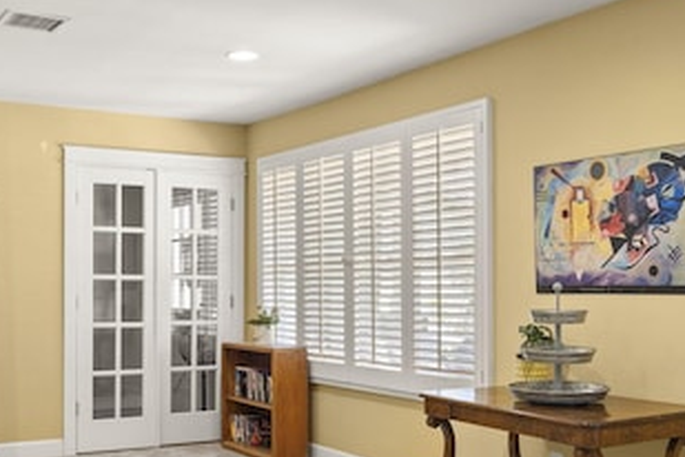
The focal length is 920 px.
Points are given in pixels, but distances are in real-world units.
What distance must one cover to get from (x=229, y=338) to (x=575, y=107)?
355 cm

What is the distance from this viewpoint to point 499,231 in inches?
191

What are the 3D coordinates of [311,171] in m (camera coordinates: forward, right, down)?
(6.36, -0.22, -0.39)

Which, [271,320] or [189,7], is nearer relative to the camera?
[189,7]

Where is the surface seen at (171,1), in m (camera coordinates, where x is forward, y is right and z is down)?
(4.18, -0.78, -1.03)

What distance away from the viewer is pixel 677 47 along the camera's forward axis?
4033 millimetres

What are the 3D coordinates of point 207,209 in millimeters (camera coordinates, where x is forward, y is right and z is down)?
(7015, -1047, -143)

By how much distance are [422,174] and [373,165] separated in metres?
0.46

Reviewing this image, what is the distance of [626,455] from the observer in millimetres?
4128

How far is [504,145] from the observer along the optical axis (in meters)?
4.85

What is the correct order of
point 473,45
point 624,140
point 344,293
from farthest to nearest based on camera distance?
point 344,293 → point 473,45 → point 624,140

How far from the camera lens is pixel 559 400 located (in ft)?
12.5

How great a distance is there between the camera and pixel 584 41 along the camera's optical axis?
4.47 m

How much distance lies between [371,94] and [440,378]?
73.1 inches

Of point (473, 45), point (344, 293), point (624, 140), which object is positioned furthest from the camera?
point (344, 293)

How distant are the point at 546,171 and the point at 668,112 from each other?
0.69 m

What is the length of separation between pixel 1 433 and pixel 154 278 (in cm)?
155

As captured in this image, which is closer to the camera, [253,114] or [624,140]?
[624,140]

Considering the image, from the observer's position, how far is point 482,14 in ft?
14.6

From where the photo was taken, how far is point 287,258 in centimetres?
662

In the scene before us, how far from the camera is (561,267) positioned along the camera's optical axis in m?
4.46

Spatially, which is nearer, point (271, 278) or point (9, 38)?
point (9, 38)

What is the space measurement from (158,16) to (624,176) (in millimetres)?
2286
